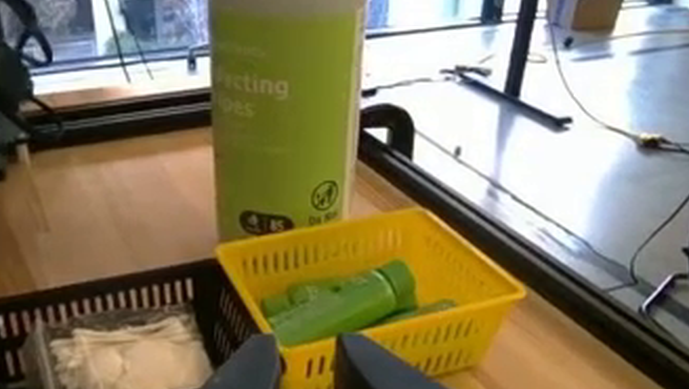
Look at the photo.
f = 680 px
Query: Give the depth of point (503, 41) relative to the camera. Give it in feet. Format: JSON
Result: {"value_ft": 14.4}
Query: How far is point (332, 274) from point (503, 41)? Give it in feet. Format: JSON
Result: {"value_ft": 13.6}
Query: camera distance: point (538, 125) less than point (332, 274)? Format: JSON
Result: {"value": false}
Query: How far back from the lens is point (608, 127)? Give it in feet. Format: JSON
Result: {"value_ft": 11.1}
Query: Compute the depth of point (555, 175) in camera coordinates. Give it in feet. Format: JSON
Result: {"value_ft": 9.4}
